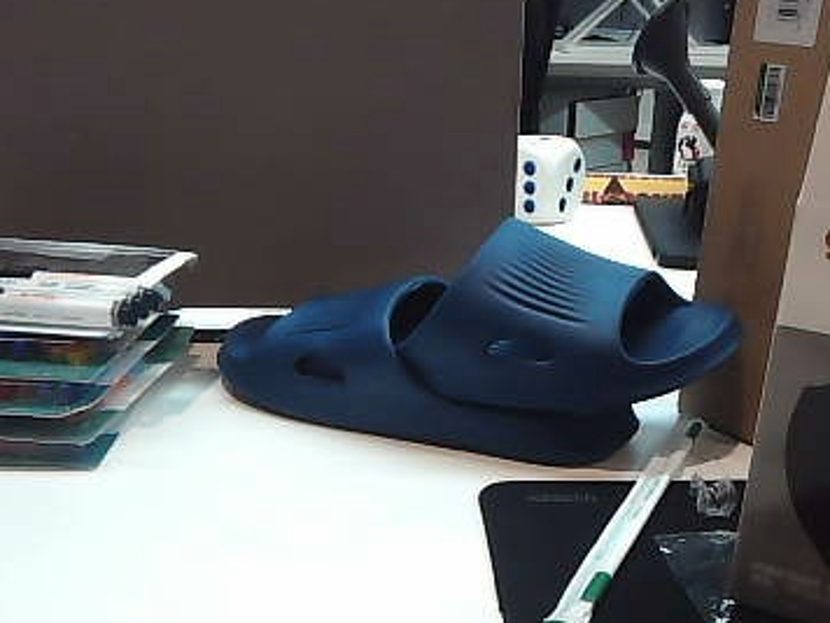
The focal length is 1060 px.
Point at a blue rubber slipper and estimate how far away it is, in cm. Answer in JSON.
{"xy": [544, 327], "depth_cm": 56.4}
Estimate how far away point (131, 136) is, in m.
0.71
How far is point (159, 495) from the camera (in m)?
0.54
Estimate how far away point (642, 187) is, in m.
1.29
